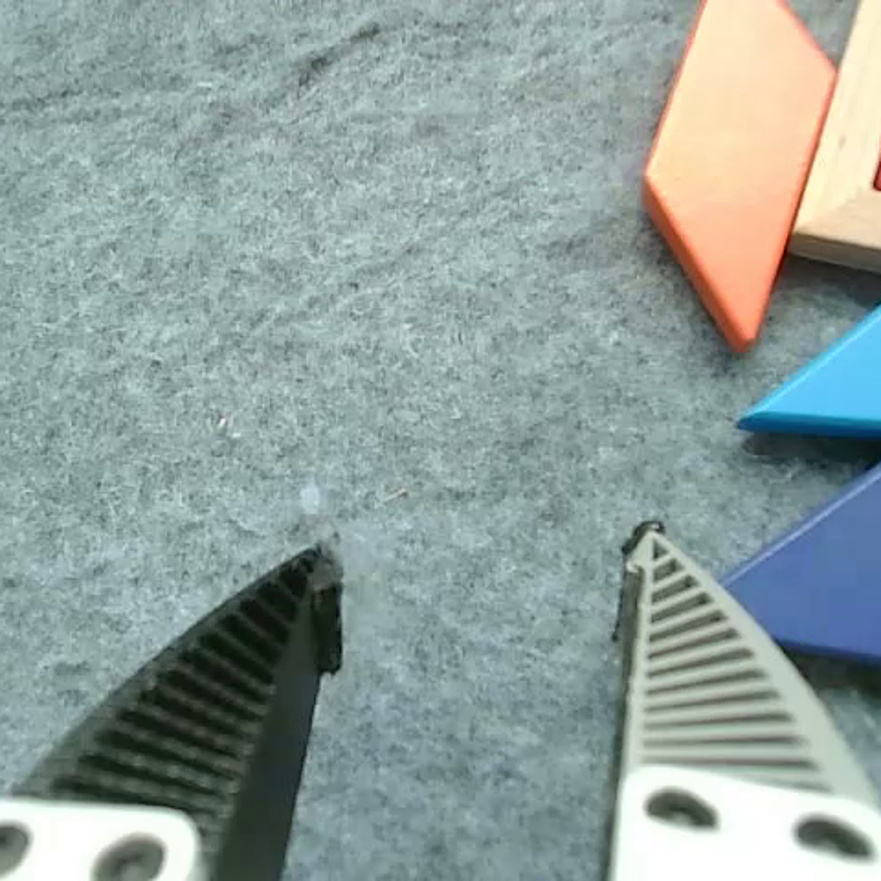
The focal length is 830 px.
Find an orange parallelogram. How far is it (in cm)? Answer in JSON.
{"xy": [751, 87], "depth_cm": 14.1}
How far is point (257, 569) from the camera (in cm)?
15.8
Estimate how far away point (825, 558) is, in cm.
12.4
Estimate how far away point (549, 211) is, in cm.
15.6
